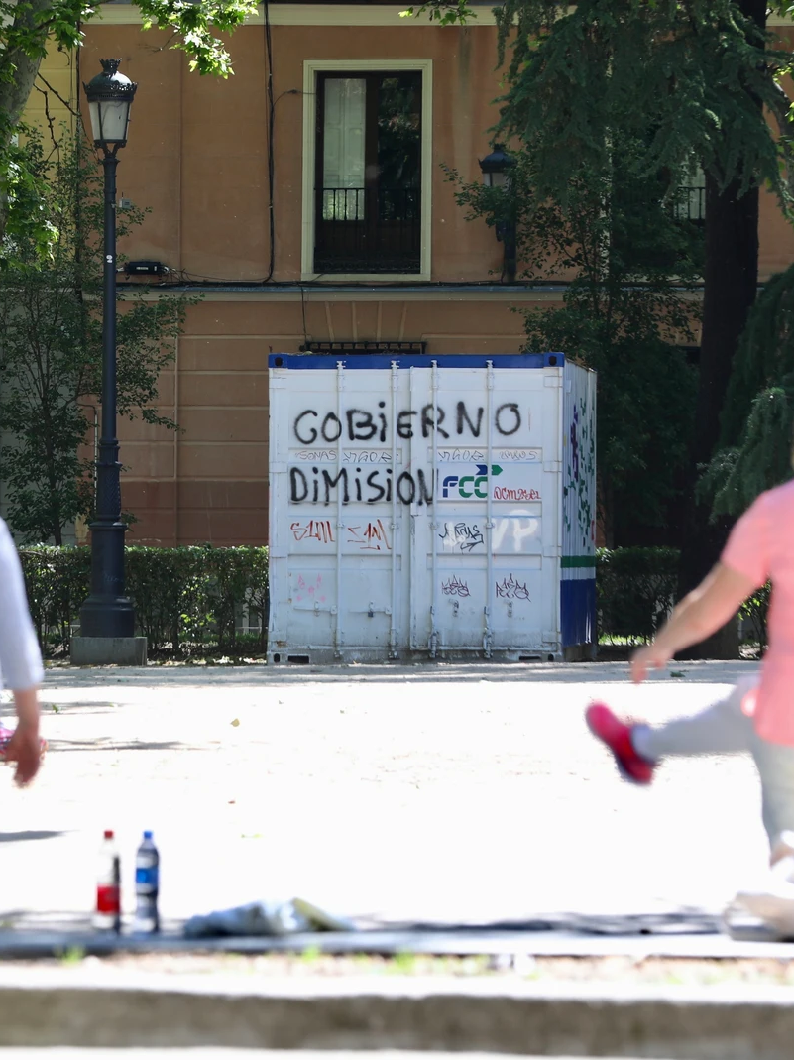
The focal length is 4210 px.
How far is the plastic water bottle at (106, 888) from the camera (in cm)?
1226.6
